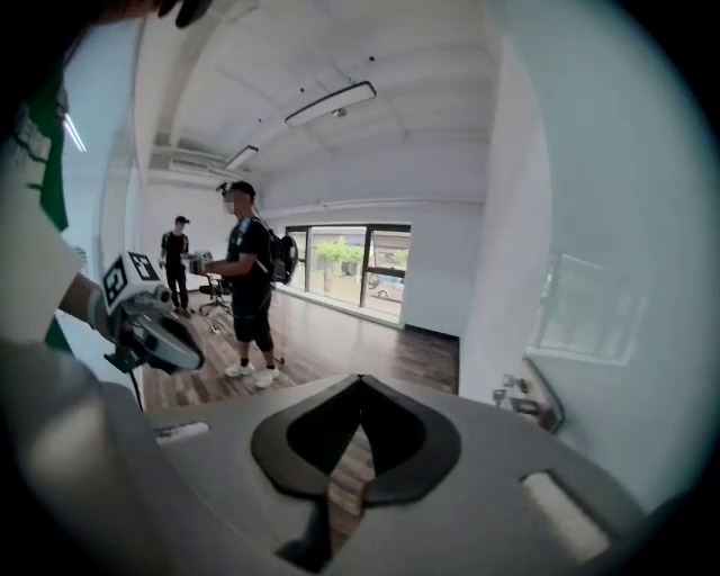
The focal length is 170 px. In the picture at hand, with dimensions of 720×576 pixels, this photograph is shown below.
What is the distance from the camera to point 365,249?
10.266 ft

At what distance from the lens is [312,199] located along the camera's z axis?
310.5 centimetres

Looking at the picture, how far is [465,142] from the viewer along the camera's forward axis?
5.852 ft

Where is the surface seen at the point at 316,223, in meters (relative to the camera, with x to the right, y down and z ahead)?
(-0.914, -1.361, 3.388)

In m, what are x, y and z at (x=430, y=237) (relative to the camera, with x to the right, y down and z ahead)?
(1.029, -0.740, 2.352)

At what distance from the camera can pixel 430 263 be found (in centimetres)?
239.0

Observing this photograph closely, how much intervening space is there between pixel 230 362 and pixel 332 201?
2.872 metres

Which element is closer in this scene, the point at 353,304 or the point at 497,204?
the point at 497,204

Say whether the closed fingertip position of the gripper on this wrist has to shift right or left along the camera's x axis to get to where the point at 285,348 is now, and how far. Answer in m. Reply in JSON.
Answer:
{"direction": "left", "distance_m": 0.897}

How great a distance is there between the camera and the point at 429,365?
1804 millimetres

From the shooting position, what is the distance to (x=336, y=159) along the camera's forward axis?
273.5 cm

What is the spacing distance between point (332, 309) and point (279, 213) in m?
2.528

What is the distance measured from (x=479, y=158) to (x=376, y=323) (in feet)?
9.835

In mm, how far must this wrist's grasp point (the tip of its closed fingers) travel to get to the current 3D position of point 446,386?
1853

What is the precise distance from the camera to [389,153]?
7.617 ft

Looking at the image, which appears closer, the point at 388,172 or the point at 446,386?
the point at 446,386

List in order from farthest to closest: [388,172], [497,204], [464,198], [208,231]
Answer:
[208,231] > [388,172] > [464,198] > [497,204]

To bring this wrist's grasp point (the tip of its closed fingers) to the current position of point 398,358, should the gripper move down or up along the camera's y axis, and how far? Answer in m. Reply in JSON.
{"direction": "down", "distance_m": 0.786}

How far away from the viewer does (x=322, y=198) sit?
2.995 m

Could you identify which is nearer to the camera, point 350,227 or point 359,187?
point 359,187

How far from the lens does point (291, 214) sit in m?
3.489

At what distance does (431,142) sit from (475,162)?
2.416 feet

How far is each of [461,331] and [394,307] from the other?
1.205 meters

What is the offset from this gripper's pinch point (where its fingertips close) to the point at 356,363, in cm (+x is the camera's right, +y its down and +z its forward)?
(-4.0, 78.0, 167.4)

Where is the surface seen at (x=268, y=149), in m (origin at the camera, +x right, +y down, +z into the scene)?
(-1.806, -2.735, 2.559)

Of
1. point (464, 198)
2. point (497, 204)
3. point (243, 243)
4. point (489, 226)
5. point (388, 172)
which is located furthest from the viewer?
point (388, 172)

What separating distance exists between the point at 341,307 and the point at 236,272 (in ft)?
7.912
